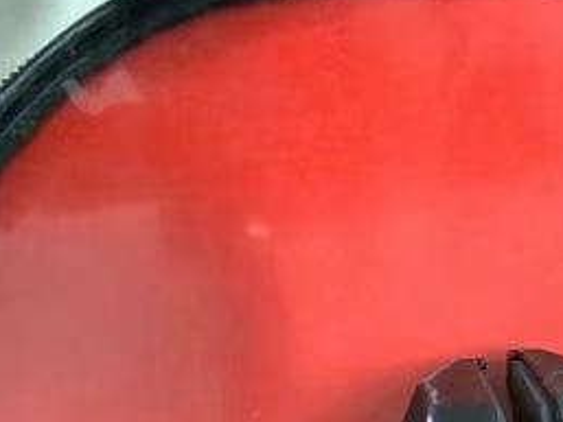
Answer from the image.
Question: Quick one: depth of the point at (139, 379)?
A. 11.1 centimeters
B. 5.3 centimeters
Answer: A.

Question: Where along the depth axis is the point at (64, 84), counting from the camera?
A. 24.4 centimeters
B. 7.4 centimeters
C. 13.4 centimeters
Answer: C.

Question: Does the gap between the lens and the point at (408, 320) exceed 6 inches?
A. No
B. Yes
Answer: A.

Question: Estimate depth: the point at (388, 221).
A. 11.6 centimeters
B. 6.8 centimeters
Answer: A.

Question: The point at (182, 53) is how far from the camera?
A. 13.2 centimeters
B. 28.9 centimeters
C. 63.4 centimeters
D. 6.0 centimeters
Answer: A.

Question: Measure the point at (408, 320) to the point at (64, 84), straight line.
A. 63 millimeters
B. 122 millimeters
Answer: A.

